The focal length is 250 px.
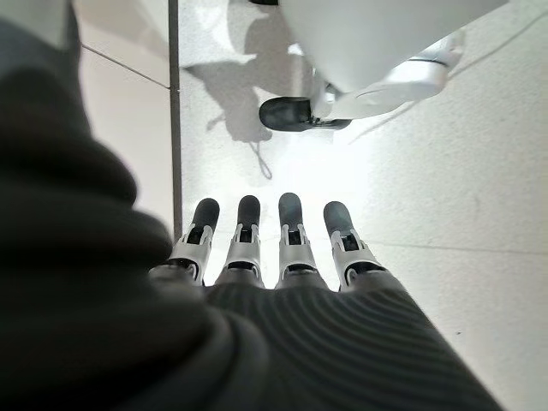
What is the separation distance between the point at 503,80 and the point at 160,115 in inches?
25.21

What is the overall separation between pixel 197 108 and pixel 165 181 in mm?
169

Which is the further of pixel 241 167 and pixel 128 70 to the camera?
pixel 241 167

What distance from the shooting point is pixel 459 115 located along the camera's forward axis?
48.4 centimetres

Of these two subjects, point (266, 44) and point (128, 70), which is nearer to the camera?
point (128, 70)

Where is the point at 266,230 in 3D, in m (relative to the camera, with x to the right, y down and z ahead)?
(0.033, 0.050, 0.545)

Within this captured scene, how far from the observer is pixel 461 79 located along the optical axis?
0.473 metres

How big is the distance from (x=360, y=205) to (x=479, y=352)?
1.381 feet

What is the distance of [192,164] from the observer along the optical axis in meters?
0.528

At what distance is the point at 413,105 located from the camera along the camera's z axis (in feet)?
1.584

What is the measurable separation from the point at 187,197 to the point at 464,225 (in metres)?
0.572

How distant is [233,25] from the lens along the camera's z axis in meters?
0.476

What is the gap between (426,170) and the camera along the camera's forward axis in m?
0.501

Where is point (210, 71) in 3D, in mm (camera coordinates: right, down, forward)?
(-80, -266, 494)

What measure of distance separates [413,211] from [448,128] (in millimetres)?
172

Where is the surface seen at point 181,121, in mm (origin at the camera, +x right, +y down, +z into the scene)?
(-143, -176, 514)

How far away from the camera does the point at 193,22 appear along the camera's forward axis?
47.7 cm

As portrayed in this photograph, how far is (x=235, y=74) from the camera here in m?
0.493

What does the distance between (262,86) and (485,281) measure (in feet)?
2.004

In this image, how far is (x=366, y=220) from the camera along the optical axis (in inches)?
20.72
